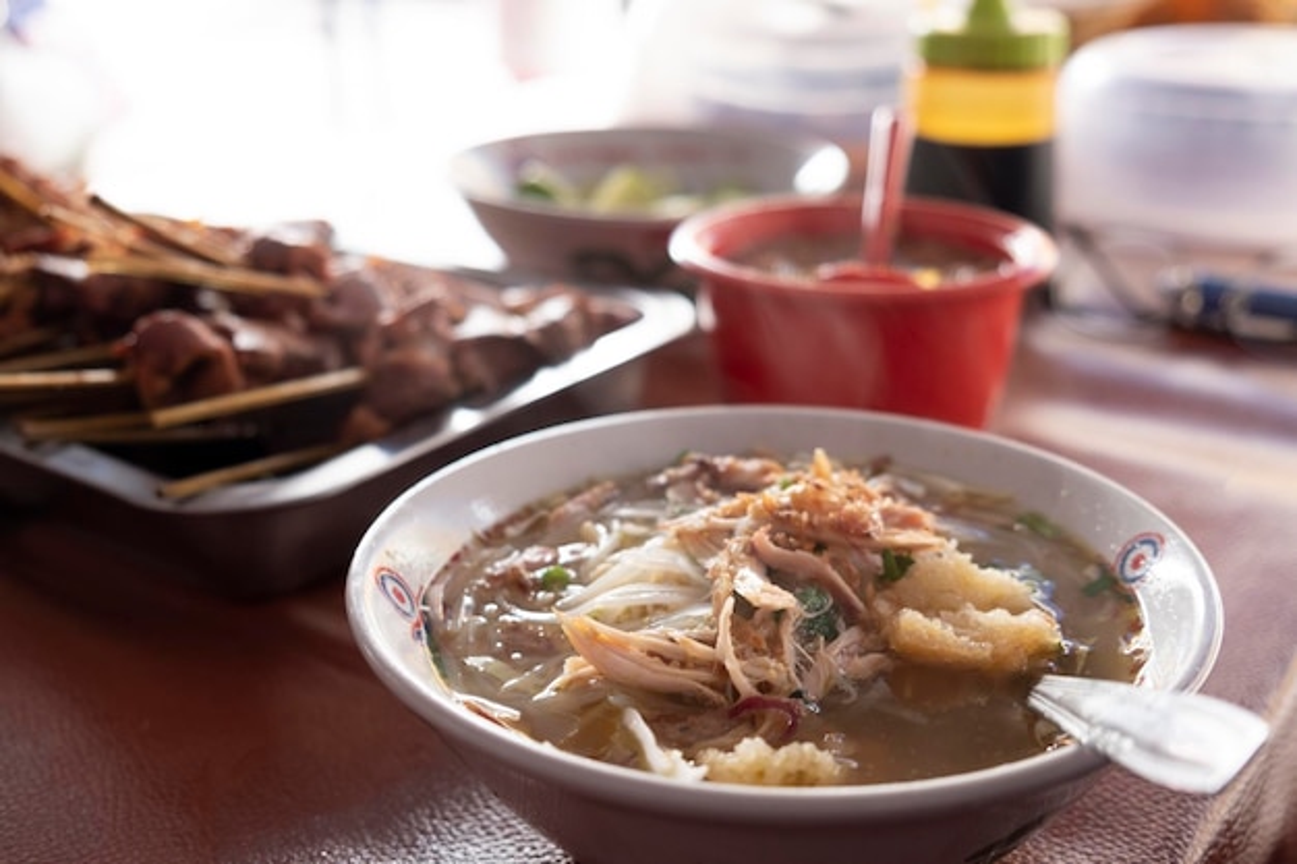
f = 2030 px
Q1. What distance is the metal spoon at x=1155, y=730 from the camera at?
1. 0.406 metres 2. 0.203 metres
A1. 1

Q2. Which is the closer of the two, the spot at pixel x=96, y=614 or the spot at pixel x=1256, y=305?
1. the spot at pixel x=1256, y=305 2. the spot at pixel x=96, y=614
A2. 2

Q3. Need depth of the satay skewer at x=204, y=274 from the camera.
1. 1.367 metres 2. 0.646 metres
A3. 2

Q4. depth from camera for the red plastic bowl at x=865, y=318
1. 0.637 metres 2. 0.339 metres 3. 0.180 metres
A4. 1

Q5. How far away does the spot at pixel x=997, y=338 sit from the point where this was shot?
1. 0.657 metres 2. 1.133 metres
A5. 1

Q6. If I drew a straight line from the red plastic bowl at x=865, y=318 to the metal spoon at x=1155, y=730, how long would it be?
1. 0.125 metres 2. 0.252 metres
A6. 2

Q7. How far from the camera would you say the spot at pixel x=850, y=388 is?
1. 0.365 metres 2. 1.167 metres 3. 0.204 metres 4. 0.653 metres
A7. 4

